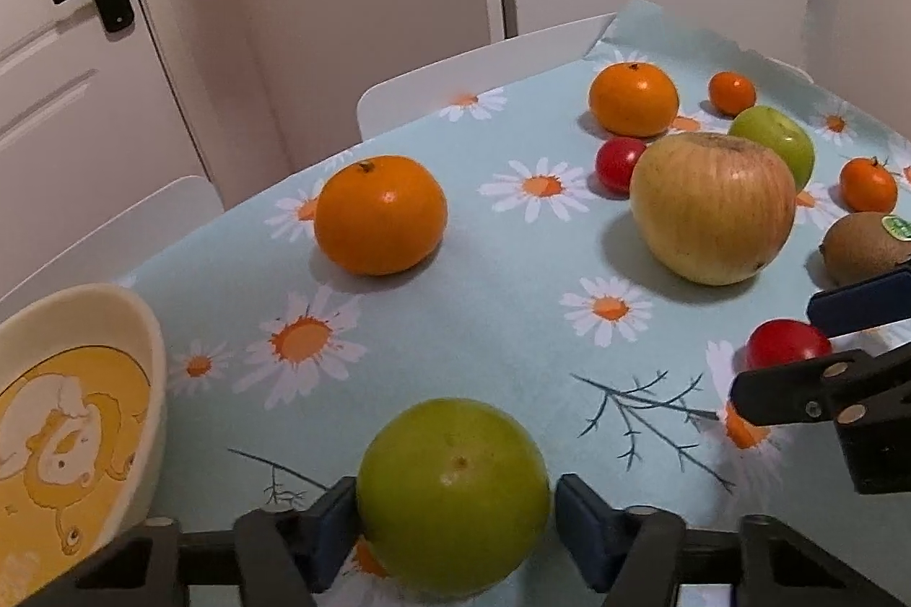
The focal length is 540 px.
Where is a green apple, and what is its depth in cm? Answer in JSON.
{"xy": [452, 496], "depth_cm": 11.7}
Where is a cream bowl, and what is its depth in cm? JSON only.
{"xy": [35, 451], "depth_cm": 19.6}
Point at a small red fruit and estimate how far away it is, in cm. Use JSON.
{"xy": [617, 157], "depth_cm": 25.6}
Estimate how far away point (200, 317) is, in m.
0.25
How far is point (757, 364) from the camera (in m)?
0.17
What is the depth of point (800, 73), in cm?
29.6
